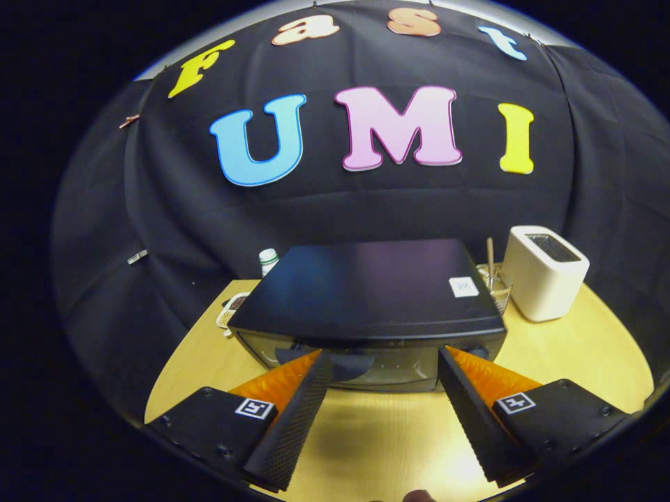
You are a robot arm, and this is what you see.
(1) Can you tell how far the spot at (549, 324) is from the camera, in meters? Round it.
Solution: About 0.29 meters.
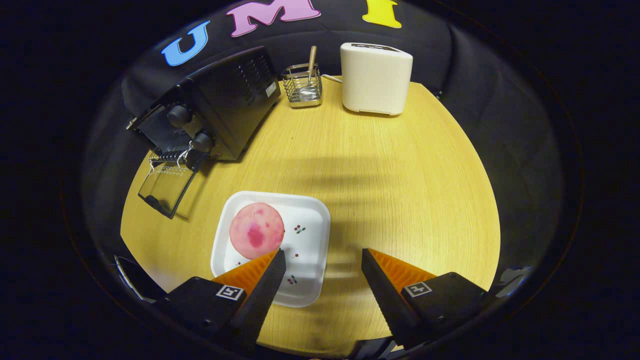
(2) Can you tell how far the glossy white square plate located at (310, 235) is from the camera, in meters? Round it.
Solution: About 0.19 meters.
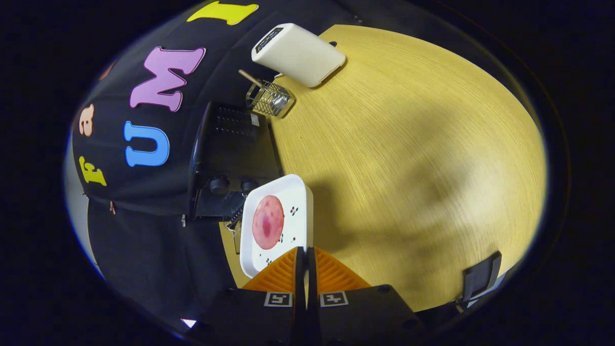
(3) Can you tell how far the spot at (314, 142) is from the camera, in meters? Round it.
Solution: About 0.32 meters.
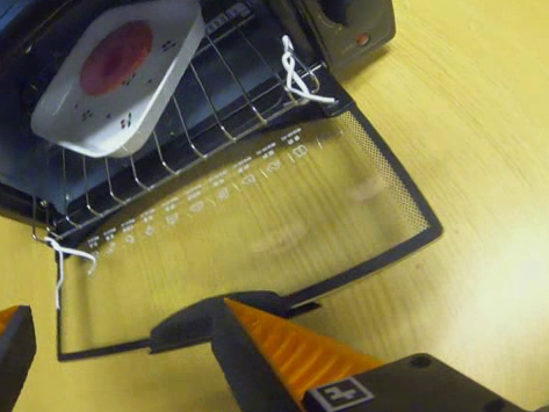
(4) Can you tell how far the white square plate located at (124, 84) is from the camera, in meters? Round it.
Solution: About 0.25 meters.
